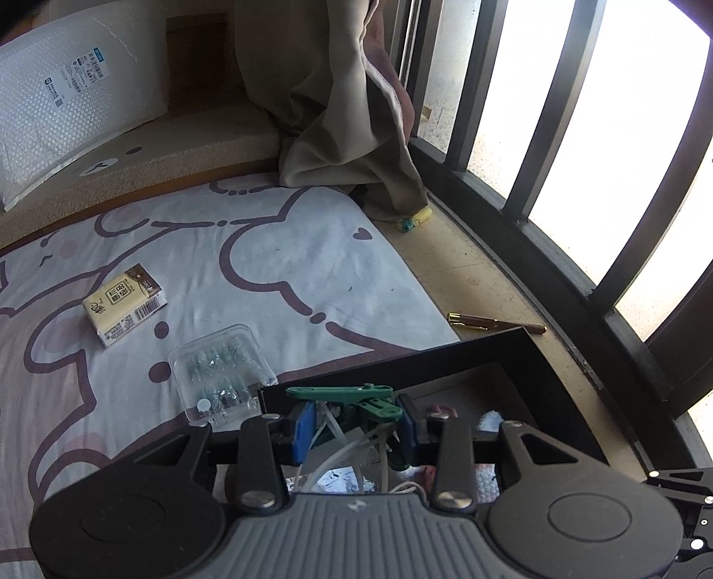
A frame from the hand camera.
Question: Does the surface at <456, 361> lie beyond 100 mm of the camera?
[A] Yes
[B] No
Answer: A

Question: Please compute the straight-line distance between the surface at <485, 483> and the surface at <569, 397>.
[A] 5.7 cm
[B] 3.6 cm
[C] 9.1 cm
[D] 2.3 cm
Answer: C

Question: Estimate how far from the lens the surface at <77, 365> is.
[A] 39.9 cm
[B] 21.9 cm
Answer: B

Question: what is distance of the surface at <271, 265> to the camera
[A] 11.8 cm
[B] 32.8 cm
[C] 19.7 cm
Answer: B

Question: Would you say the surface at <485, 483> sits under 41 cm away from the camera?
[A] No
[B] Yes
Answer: B

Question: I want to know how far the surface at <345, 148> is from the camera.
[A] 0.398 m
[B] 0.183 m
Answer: A

